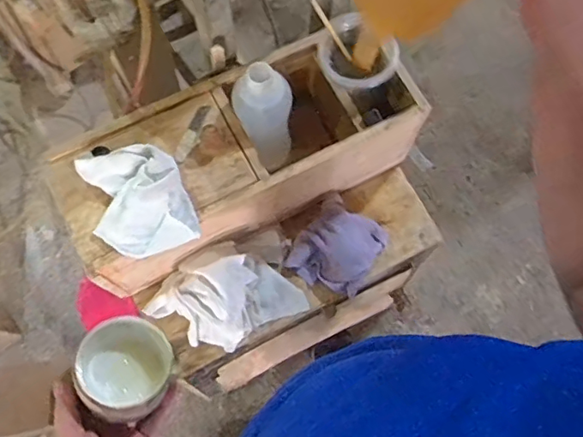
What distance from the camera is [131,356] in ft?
1.62

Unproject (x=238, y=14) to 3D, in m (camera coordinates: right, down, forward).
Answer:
(-0.162, -0.629, 1.654)

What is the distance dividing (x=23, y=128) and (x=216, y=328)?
107.2cm

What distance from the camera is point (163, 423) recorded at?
51.73 inches

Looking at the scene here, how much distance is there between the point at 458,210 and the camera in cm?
153.1

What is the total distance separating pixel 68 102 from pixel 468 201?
118.8 cm

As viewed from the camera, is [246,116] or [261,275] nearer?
[246,116]

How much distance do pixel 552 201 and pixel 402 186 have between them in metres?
0.51

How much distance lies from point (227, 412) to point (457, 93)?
3.557 ft

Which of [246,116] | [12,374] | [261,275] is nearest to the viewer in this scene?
[246,116]

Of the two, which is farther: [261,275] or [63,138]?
[63,138]

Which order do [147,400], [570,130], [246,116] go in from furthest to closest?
[246,116] > [147,400] > [570,130]

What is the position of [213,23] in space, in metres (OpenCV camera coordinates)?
(-0.101, -0.254, 0.700)

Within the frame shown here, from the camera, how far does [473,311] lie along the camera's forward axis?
1427 millimetres

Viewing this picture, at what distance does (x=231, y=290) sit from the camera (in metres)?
0.79

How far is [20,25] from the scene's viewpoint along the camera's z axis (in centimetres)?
128.3

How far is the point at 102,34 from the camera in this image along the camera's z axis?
779 millimetres

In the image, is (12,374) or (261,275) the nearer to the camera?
(261,275)

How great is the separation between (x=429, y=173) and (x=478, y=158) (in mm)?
144

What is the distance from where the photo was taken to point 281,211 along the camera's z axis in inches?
32.96

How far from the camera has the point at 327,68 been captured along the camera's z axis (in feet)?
2.56

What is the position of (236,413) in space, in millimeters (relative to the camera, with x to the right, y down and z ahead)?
(-139, 490, 1352)

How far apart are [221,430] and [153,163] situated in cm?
85.6
